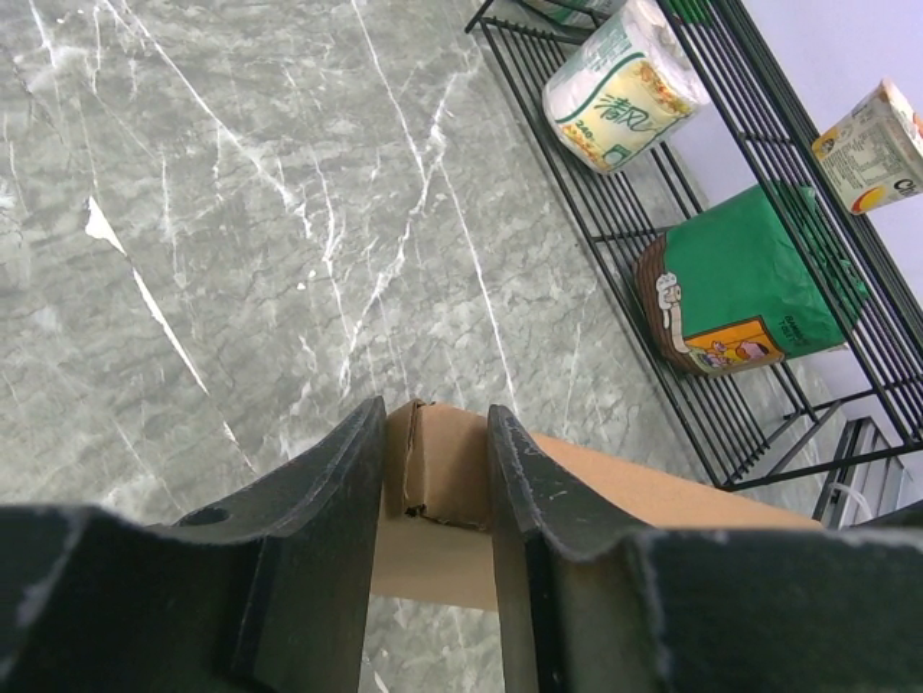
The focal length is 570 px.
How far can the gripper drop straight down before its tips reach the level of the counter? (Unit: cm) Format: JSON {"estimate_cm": 12.7}
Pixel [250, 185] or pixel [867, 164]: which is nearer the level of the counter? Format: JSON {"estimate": "pixel [250, 185]"}
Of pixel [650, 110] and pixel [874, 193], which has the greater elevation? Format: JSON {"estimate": "pixel [874, 193]"}
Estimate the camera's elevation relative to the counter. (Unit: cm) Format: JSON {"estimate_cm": 24.7}
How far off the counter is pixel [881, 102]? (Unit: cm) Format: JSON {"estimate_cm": 19.2}
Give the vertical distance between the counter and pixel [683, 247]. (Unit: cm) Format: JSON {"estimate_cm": 6.3}
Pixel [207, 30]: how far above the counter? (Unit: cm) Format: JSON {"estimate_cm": 0.0}
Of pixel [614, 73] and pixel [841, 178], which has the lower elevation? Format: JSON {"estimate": "pixel [614, 73]"}
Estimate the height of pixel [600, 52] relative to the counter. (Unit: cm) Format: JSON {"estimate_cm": 7.9}
